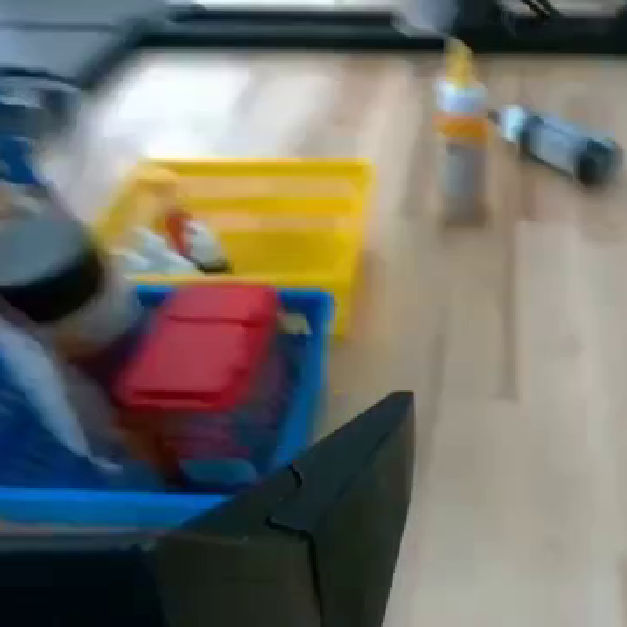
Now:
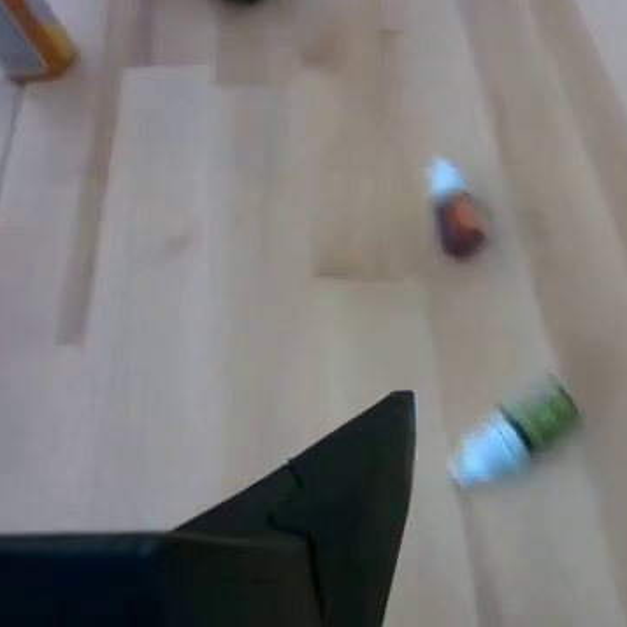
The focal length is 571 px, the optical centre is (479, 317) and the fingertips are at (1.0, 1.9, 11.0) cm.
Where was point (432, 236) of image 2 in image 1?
out of view
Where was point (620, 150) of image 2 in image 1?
out of view
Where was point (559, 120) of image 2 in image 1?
out of view
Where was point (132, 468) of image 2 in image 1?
[562, 502]
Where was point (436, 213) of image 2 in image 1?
out of view
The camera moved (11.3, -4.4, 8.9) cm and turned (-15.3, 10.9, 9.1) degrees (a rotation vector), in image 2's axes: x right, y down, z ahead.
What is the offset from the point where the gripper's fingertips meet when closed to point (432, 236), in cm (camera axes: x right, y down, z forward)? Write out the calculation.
Same point in image 1: out of view, so can't triangulate
Depth by eye ≈ 25.0 cm
Right of the camera = (x - centre x) · depth / focal length = (432 - 479) · 25.0 / 571 = -2.1 cm
Down from the camera = (y - centre y) · depth / focal length = (236 - 317) · 25.0 / 571 = -3.5 cm
Offset = (right, down, depth) - fingertips = (-2.1, -3.5, 25.0) - (1.0, 1.9, 11.0) = (-3.1, -5.4, 14.0) cm
If I closed now, would that point be between the fingertips? no
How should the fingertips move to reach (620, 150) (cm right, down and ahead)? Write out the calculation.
Same point in image 1: out of view, so can't triangulate
Depth by eye ≈ 28.2 cm
Right of the camera = (x - centre x) · depth / focal length = (620 - 479) · 28.2 / 571 = 7.0 cm
Down from the camera = (y - centre y) · depth / focal length = (150 - 317) · 28.2 / 571 = -8.2 cm
Offset = (right, down, depth) - fingertips = (7.0, -8.2, 28.2) - (1.0, 1.9, 11.0) = (6.0, -10.1, 17.2) cm
If I closed now, would that point be between the fingertips? no
